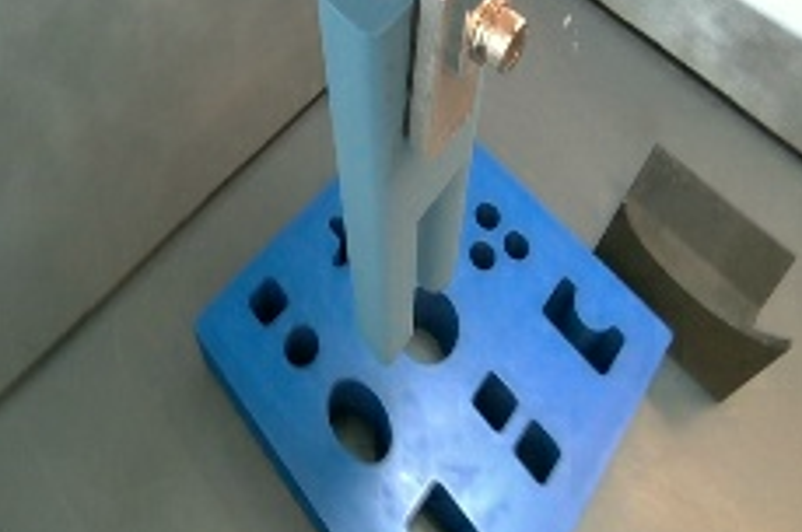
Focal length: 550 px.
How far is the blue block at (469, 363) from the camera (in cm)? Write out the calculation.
Physical span ~ 23.0 cm
Edge pixels: (313, 519), (583, 250)
Span in pixels = sqrt((583 - 313)**2 + (519 - 250)**2) = 381 px
Depth = focal length * physical span / span in pixels = 550 * 23.0 / 381 = 33.2 cm
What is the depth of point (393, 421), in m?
0.331
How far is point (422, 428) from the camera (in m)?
0.331
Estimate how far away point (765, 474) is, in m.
0.378
